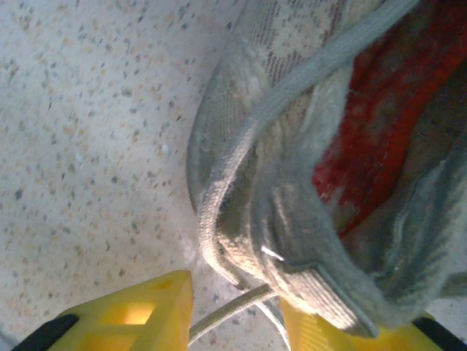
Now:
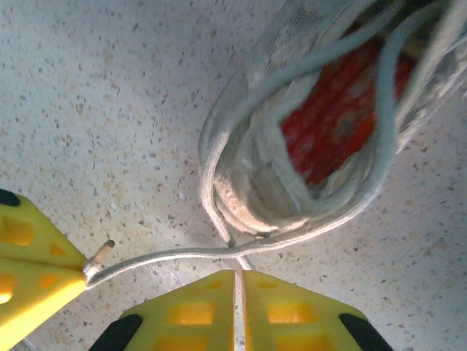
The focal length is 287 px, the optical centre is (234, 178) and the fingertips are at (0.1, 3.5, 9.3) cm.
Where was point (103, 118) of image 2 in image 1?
[59, 38]
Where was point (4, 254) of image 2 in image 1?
out of view
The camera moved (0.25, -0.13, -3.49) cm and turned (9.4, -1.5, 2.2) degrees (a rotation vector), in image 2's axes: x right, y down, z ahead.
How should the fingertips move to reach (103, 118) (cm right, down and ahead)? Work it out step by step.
Match in image 1: (59, 38)
Lens distortion: small
With the camera's turn undone = (59, 38) rotated by (-9.4, 1.5, -2.2) degrees = (75, 100)
Shift in x = 75 − 103 = -28 px
Pixels from centre = 75 − 234 = -159 px
Depth = (focal length × move right − pixels from centre × move ahead) ÷ shift = (287 × 0.25 − (-159) × (-3.49)) ÷ (-28) = (71.75 − 554.91) ÷ (-28) = -483.16 ÷ (-28) = 17.3 cm
Right of the camera = (x − centre x) × depth ÷ focal length = (103 − 234) × 17.3 ÷ 287 = -7.9 cm
Down from the camera = (y − centre y) × depth ÷ focal length = (118 − 178) × 17.3 ÷ 287 = -3.6 cm
Offset = (right, down, depth) − fingertips = (-7.9, -3.6, 17.3) − (0.1, 3.5, 9.3) = (-8.0, -7.1, 8.0) cm
If I closed now, would that point be between the fingertips? no
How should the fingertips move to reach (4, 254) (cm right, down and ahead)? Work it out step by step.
Match in image 1: out of view, so can't triangulate
Depth ≈ 9.4 cm
Right of the camera ≈ -7.7 cm
Down from the camera ≈ 2.5 cm
Offset = (right, down, depth) − fingertips = (-7.7, 2.5, 9.4) − (0.1, 3.5, 9.3) = (-7.8, -1.0, 0.1) cm
If I closed now, would that point be between the fingertips? no
